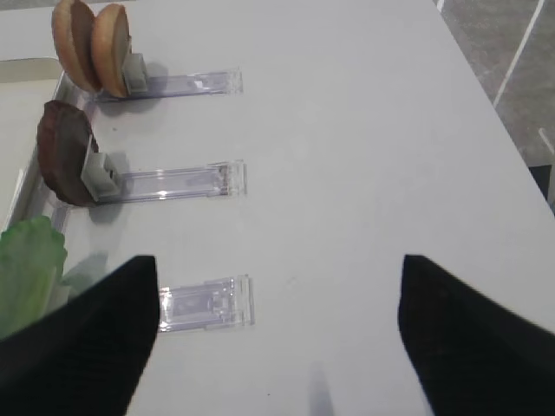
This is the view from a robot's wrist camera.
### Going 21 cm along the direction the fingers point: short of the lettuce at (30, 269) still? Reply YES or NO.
NO

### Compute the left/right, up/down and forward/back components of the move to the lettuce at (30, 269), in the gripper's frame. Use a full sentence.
In the end effector's own frame, reaching the lettuce at (30, 269) takes a move of 16.3 cm to the left, 8.2 cm down and 14.0 cm forward.

